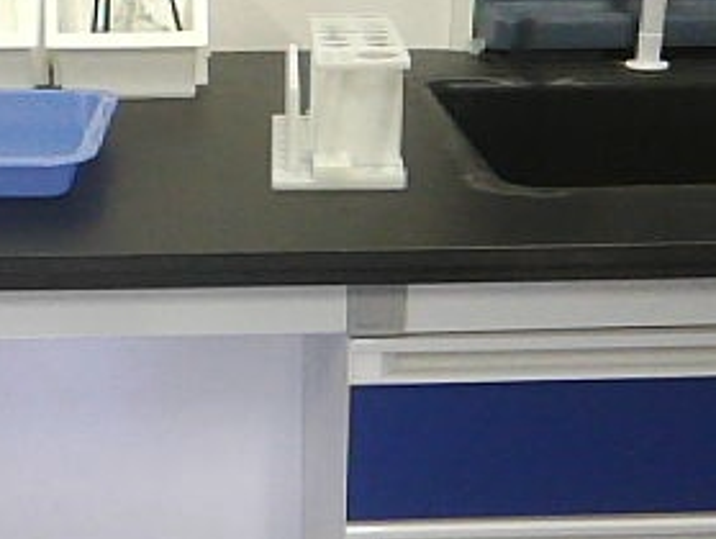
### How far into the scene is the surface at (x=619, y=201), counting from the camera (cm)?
92 cm, roughly.

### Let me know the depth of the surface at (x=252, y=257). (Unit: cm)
81 cm, roughly.

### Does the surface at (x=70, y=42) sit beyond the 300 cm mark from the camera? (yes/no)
No.

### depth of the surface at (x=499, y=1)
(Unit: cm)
I'd estimate 149 cm.

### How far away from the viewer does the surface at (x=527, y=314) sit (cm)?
The camera is 85 cm from the surface at (x=527, y=314).

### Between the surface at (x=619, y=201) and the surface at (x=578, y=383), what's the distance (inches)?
They're about 5 in apart.

